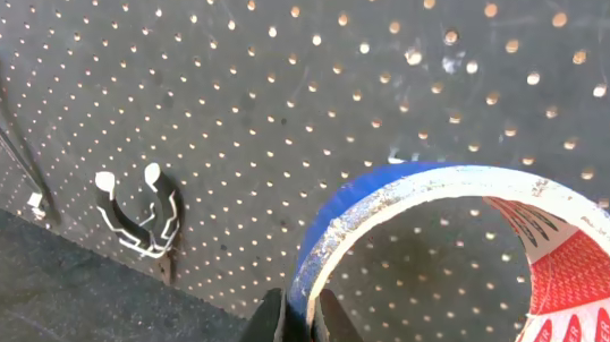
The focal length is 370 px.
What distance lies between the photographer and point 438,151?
20.0cm

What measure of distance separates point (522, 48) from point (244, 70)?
0.474 ft

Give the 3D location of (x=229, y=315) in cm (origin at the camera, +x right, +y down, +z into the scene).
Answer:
(-7.8, 15.0, 37.8)

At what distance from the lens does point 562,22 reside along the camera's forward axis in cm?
15.2

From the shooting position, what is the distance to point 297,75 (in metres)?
0.212

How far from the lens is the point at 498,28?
0.531ft

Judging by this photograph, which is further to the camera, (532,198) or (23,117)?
(23,117)

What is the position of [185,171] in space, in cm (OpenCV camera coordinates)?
(-9.6, 0.1, 29.5)

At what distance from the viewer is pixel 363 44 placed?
0.189m

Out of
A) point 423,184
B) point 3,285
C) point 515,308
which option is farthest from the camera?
point 3,285

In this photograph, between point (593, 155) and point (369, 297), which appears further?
point (369, 297)

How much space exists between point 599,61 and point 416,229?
12.5cm

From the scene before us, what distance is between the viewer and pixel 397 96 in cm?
19.5

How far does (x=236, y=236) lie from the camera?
0.311 m

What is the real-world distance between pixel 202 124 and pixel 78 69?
4.48 inches

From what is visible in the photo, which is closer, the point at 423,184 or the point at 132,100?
the point at 423,184

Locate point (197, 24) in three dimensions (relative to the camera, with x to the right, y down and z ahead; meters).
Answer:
(-0.064, -0.087, 0.221)

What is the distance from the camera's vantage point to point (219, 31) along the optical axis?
0.218 m

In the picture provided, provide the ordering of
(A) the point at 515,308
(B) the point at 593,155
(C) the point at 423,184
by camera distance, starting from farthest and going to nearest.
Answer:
(A) the point at 515,308 → (B) the point at 593,155 → (C) the point at 423,184

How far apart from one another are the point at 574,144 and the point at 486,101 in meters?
0.043

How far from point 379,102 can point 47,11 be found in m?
0.248

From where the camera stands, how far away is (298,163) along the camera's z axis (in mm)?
246

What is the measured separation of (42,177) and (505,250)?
1.428ft
